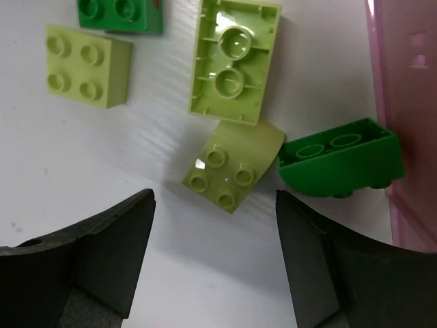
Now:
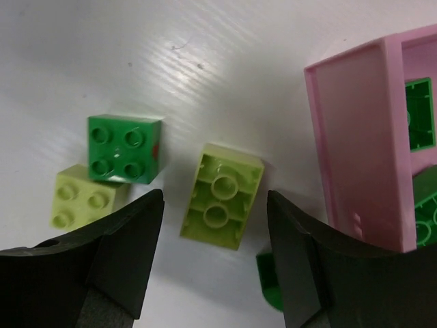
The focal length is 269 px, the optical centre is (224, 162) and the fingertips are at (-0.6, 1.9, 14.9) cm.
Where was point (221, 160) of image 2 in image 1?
[225, 4]
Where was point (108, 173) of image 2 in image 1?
[98, 13]
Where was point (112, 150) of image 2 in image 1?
out of view
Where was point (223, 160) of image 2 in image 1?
[228, 4]
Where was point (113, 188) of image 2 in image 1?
[107, 39]
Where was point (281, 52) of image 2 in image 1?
out of view
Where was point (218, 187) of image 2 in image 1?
[227, 43]
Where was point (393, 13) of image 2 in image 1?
out of view
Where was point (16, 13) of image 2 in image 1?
out of view
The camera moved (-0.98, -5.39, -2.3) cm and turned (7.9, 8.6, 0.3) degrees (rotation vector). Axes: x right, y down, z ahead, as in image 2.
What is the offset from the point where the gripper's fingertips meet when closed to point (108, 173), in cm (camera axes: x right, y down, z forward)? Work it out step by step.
In image 1: (98, 13)
Lens distortion: small
Without the rotation = (98, 13) rotated by (-7.9, -8.6, -0.3) degrees = (55, 49)
Shift in y = 49 - 173 = -124 px
Pixels from centre = 49 - 162 = -113 px
Depth = (focal length * move down - pixels from centre * move ahead) / shift = (269 * (-5.39) - (-113) * (-2.3)) / (-124) = (-1449.91 - 259.9) / (-124) = -1709.81 / (-124) = 13.8 cm
Right of the camera = (x - centre x) * depth / focal length = (108 - 224) * 13.8 / 269 = -6.0 cm
Down from the camera = (y - centre y) * depth / focal length = (173 - 162) * 13.8 / 269 = 0.6 cm
Offset = (right, down, depth) - fingertips = (-6.0, 0.6, 13.8) - (-0.6, 1.9, 14.9) = (-5.4, -1.3, -1.1) cm
If I closed now, would that point be between the fingertips? no
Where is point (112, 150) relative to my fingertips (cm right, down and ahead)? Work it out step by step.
In image 1: out of view, so can't triangulate
Depth ~ 13.0 cm
Right of the camera = (x - centre x) * depth / focal length = (112 - 224) * 13.0 / 269 = -5.4 cm
Down from the camera = (y - centre y) * depth / focal length = (150 - 162) * 13.0 / 269 = -0.6 cm
Offset = (right, down, depth) - fingertips = (-5.4, -0.6, 13.0) - (-0.6, 1.9, 14.9) = (-4.8, -2.5, -1.9) cm
If I closed now, would that point be between the fingertips? no
